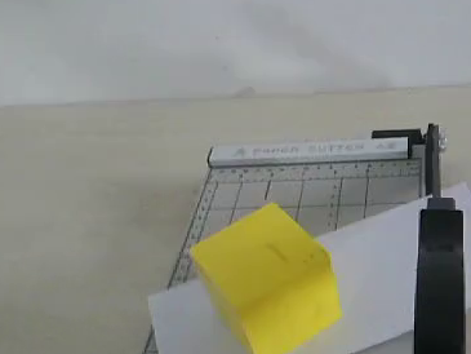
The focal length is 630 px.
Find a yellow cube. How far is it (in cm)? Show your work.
Pixel: (266, 273)
Edges: (234, 222), (309, 338)
Size in pixels = sqrt((309 - 234)^2 + (338 - 222)^2) = 138 px
Real size ≈ 8.2 cm
Distance = focal length * real size / size in pixels = 630 * 8.2 / 138 = 37.4 cm
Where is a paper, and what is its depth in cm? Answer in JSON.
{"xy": [373, 252], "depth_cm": 42.2}
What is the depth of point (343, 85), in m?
0.623
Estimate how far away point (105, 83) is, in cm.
65.7
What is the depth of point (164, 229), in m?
0.526
